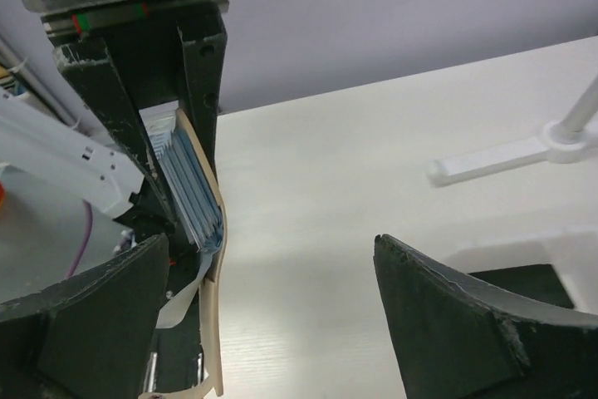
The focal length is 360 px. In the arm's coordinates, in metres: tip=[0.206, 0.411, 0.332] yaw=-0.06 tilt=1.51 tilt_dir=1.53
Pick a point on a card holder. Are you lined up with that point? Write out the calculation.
Card holder: pixel (201, 200)
Spot straight below the gripper: (326, 375)
Error right in the picture ≈ -0.044 m
Error up in the picture ≈ 0.041 m
Picture right, in the arm's axes = (cos(yaw), sin(yaw)) = (cos(-0.06), sin(-0.06)) = (0.998, -0.060)
Picture up, in the arm's axes = (-sin(yaw), cos(yaw)) = (0.060, 0.998)
Move = error right × picture right + error up × picture up = -0.044 × (0.998, -0.060) + 0.041 × (0.060, 0.998) = (-0.041, 0.044) m
Goal = tip + move = (0.206, 0.411) + (-0.041, 0.044) = (0.165, 0.455) m
Length of the move = √((-0.041)² + 0.044²) = 0.060 m
Lined up (within 0.02 m)? 0.060 ≥ 0.02, so no
